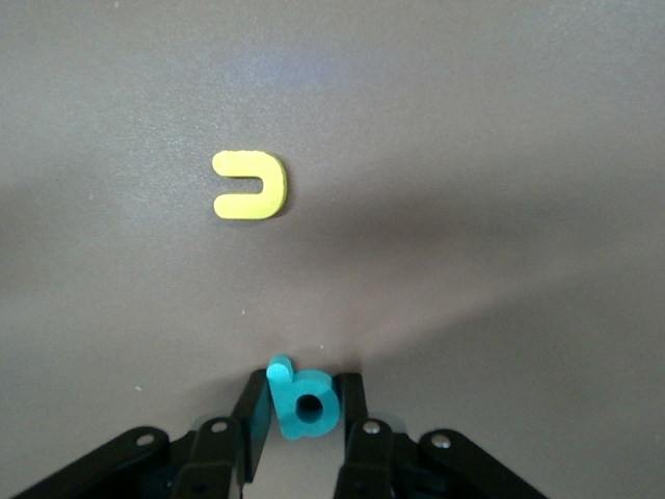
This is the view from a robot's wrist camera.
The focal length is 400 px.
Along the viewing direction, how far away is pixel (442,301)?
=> Approx. 0.150 meters.
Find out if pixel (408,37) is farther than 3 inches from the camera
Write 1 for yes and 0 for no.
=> 1
